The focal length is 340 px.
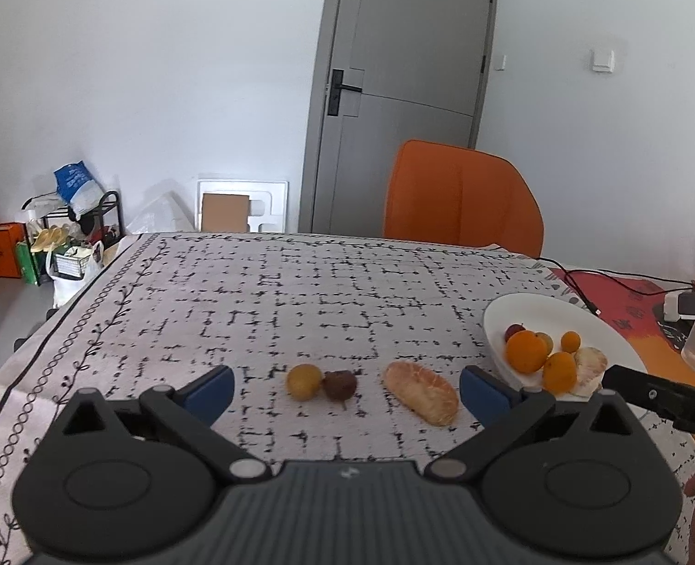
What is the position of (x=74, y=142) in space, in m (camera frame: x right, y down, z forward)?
(-1.492, -0.768, 1.304)

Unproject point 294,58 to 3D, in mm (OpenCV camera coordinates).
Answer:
(-250, -1051, 1343)

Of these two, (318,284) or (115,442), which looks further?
(318,284)

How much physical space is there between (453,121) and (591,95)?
2.739 feet

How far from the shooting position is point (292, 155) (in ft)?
5.18

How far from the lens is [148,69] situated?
1.23 meters

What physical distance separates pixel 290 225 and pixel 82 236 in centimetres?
114.9

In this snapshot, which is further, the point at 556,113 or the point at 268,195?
the point at 268,195

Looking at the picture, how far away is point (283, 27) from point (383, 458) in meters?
1.71

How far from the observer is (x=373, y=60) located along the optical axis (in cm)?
138.6

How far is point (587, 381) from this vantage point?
0.26 m

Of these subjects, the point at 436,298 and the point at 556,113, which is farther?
the point at 556,113

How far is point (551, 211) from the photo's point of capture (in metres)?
1.12

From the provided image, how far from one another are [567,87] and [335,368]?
1333 millimetres

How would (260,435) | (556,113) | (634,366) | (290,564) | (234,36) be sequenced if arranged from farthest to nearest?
(234,36) > (556,113) > (634,366) > (260,435) > (290,564)

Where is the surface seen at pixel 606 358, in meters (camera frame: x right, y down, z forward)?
(0.293, 0.085, 0.298)

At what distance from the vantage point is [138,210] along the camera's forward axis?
1572mm

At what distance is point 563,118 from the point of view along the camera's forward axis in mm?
990

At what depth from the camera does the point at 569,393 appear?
0.26 metres

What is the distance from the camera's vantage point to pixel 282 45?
4.278 ft

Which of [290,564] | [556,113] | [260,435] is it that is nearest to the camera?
[290,564]

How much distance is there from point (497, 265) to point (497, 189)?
409 mm
